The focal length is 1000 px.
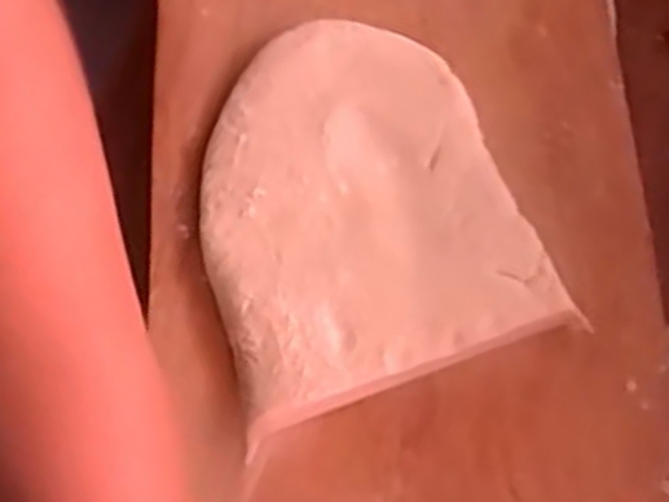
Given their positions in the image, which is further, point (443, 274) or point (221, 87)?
point (221, 87)

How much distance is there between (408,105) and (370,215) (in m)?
0.058

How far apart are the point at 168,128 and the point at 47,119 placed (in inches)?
7.93

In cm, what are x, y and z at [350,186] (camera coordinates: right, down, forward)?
(0.7, -2.9, 45.3)

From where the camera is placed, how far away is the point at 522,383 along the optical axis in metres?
0.439

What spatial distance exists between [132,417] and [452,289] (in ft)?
0.608

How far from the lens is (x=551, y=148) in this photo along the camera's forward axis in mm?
482

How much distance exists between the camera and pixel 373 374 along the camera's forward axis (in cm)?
41.5

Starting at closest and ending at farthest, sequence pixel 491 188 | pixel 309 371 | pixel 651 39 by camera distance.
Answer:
pixel 309 371
pixel 491 188
pixel 651 39

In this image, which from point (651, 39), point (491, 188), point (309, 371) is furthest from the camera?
point (651, 39)

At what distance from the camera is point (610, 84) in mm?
494

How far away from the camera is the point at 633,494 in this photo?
418mm

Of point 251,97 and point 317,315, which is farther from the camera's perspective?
point 251,97

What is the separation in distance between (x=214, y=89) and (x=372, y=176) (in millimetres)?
93

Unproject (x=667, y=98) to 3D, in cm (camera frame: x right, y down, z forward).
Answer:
(18.9, -8.7, 57.3)

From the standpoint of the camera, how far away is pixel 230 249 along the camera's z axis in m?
0.440

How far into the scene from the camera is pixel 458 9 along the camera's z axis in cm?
51.2

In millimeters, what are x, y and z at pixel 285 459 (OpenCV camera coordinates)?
(-21, 89, 425)

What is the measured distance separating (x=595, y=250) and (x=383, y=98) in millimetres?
120

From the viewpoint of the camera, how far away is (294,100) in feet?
1.538

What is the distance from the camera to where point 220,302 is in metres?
0.435

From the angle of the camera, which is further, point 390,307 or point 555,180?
point 555,180

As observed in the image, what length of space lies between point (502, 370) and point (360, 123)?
13.0 centimetres
